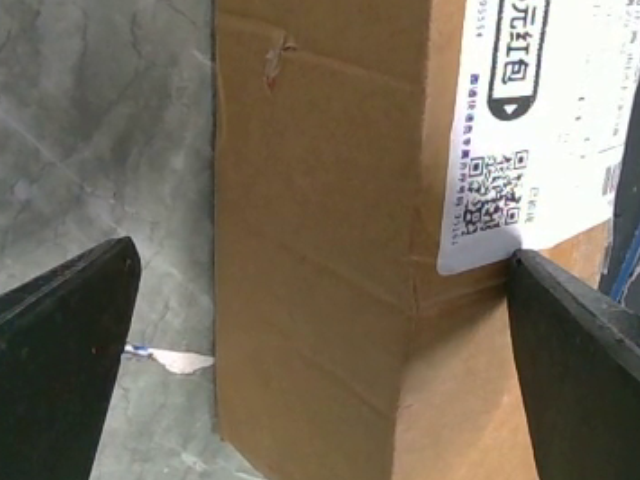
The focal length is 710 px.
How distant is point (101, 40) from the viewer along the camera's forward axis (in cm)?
15.6

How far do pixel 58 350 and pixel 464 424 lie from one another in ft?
0.279

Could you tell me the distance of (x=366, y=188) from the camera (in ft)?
0.426

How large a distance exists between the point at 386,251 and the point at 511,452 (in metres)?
0.070

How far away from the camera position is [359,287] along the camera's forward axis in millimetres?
139

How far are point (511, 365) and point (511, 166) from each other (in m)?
0.048

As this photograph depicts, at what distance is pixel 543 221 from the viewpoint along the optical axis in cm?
14.5

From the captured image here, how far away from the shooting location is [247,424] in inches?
7.64

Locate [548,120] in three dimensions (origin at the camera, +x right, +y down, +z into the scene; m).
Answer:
(0.045, -0.024, 0.135)

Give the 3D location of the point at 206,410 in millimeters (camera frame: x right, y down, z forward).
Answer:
(-33, 49, 213)

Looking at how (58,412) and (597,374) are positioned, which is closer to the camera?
(597,374)

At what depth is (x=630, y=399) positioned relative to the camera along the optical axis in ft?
0.275

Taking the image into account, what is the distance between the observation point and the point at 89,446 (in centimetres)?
13.0

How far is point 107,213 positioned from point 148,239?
1.3 cm

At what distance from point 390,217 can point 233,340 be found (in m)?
0.077

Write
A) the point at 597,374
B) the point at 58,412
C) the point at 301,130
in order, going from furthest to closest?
the point at 301,130 → the point at 58,412 → the point at 597,374

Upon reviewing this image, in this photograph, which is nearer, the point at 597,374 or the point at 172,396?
the point at 597,374

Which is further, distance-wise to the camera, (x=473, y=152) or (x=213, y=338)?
(x=213, y=338)

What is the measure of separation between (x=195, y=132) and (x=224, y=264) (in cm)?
3.4

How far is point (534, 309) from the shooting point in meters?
0.125

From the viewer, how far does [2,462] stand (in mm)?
98

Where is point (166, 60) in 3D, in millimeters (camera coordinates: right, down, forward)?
(-36, -43, 167)

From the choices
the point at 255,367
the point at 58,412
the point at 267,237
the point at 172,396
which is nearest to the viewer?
the point at 58,412
